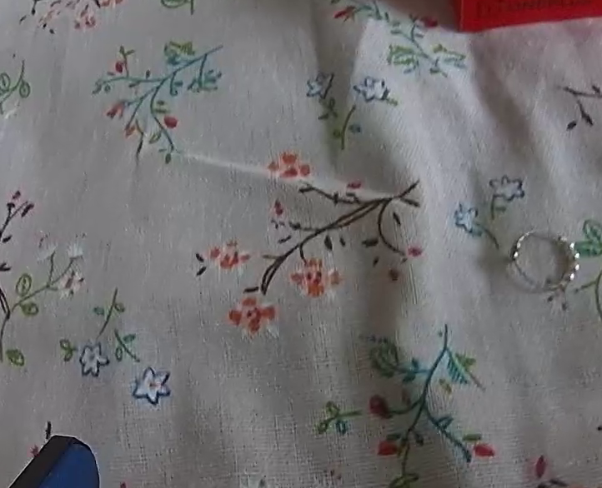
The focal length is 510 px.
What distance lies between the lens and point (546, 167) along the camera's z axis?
163 mm

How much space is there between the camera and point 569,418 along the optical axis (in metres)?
0.130

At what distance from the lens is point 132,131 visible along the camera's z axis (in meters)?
0.191

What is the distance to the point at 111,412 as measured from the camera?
5.91 inches

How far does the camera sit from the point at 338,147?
6.81 inches

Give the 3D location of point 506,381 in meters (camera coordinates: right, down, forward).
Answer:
(0.049, 0.033, 0.137)

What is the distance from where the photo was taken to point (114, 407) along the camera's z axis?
0.494 feet

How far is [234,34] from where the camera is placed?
7.85 inches

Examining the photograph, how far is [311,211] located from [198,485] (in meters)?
0.078

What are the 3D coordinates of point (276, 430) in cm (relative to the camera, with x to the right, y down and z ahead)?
(-0.6, 4.5, 14.2)

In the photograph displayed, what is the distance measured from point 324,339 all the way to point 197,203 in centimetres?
5.5

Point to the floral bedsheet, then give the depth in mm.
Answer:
(211, 440), 143 mm

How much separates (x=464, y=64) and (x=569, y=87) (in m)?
0.034

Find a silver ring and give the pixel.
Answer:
[543, 262]

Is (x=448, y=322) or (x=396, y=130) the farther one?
(x=396, y=130)

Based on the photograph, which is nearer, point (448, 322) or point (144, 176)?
point (448, 322)

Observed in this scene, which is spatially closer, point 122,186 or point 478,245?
point 478,245

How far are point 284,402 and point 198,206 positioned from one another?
6.2cm

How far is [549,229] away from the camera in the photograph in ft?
0.507
